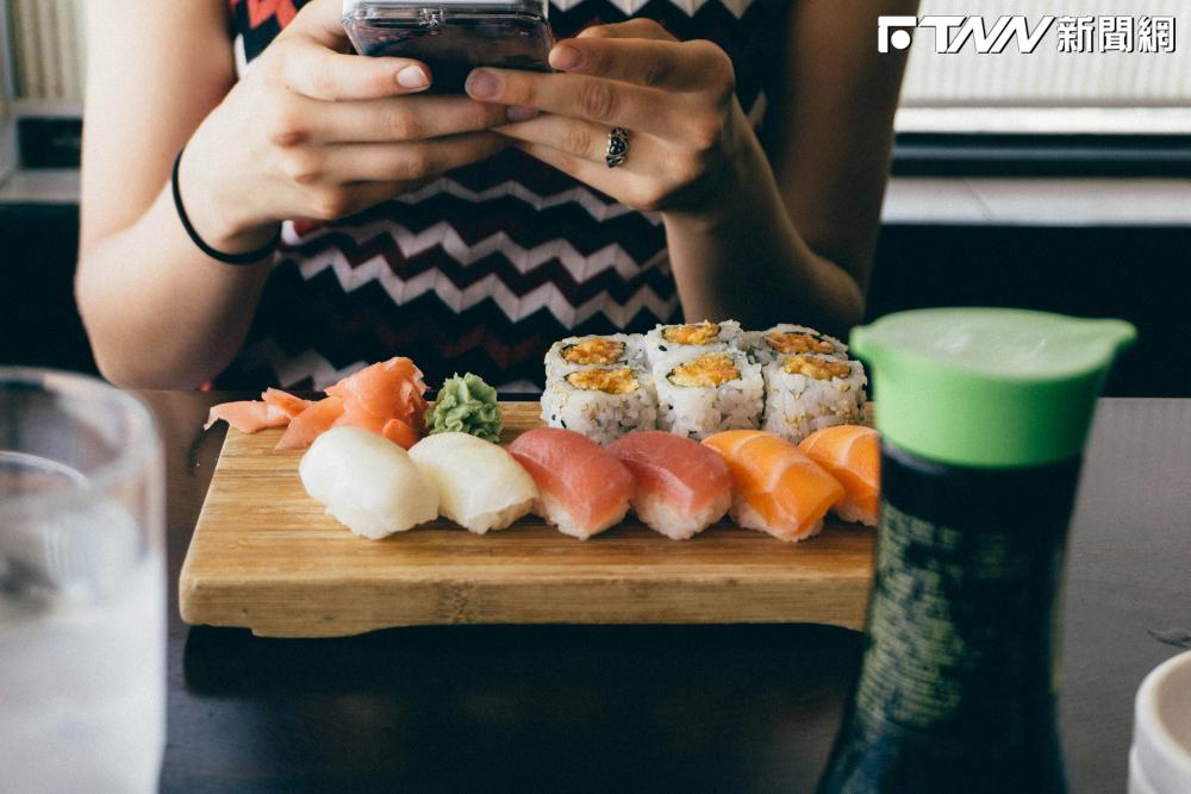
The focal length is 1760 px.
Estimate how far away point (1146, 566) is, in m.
0.610
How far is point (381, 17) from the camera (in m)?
0.624
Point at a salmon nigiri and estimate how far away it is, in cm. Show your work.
Pixel: (775, 483)
Edges: (716, 433), (822, 524)
Size in pixels = √((822 - 716)² + (524 - 433)²) = 140 px
Actual size ≈ 5.0 cm
Distance from the camera = focal length · actual size / size in pixels = 1760 · 5.0 / 140 = 62.9 cm
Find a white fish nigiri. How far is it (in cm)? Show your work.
Pixel: (367, 482)
Edges: (307, 451), (434, 518)
Size in pixels = √((434 - 307)² + (518 - 451)²) = 144 px
Actual size ≈ 5.1 cm
Distance from the camera = focal length · actual size / size in pixels = 1760 · 5.1 / 144 = 62.3 cm
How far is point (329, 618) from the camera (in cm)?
58.1
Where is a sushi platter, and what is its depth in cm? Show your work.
Pixel: (488, 574)
Edges: (193, 550), (870, 583)
Size in pixels = √((870 - 193)² + (583 - 550)²) = 678 px
Actual size ≈ 23.1 cm
Distance from the camera = focal length · actual size / size in pixels = 1760 · 23.1 / 678 = 60.0 cm
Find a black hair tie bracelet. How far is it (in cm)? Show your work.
Pixel: (203, 243)
Edges: (170, 183), (255, 262)
Size in pixels = √((255 - 170)² + (262 - 183)²) = 116 px
Actual size ≈ 5.1 cm
Distance from the camera = focal length · actual size / size in pixels = 1760 · 5.1 / 116 = 77.4 cm
